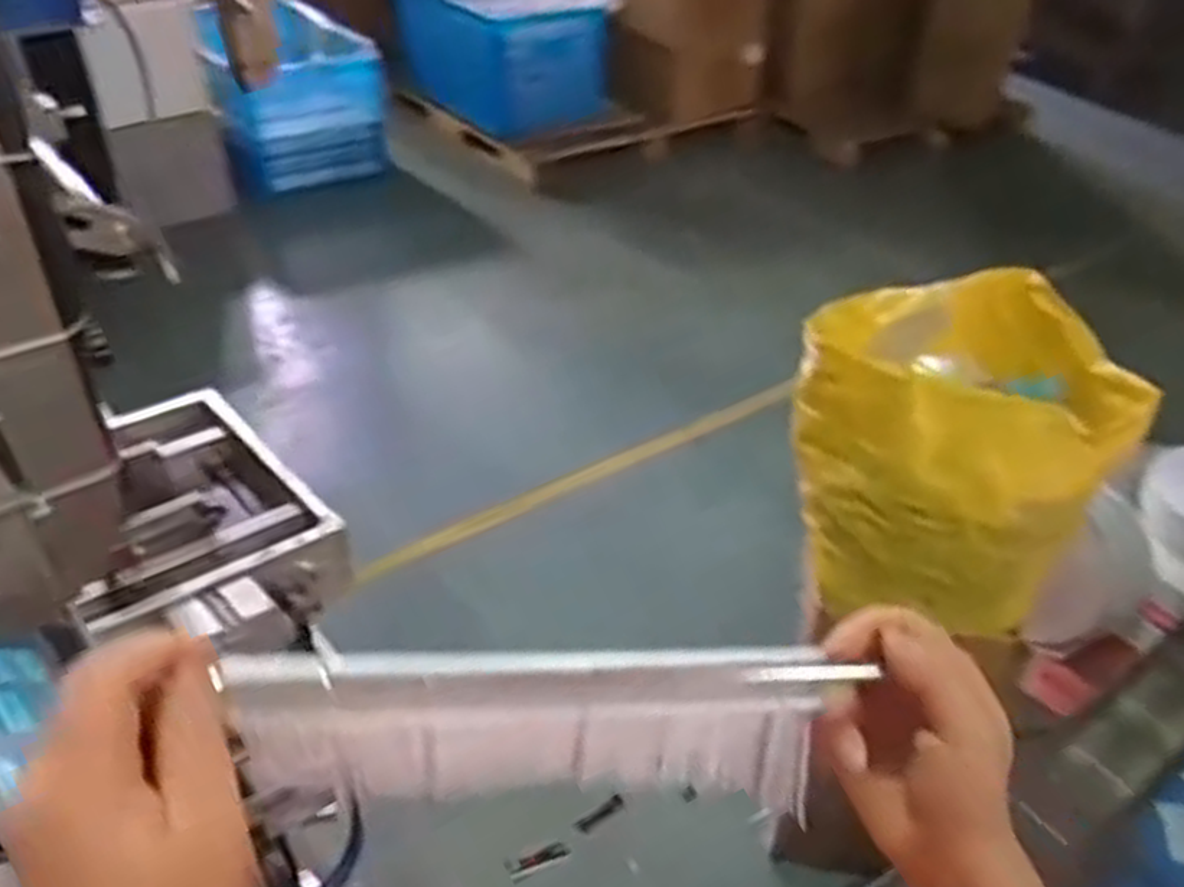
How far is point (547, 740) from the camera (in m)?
0.391
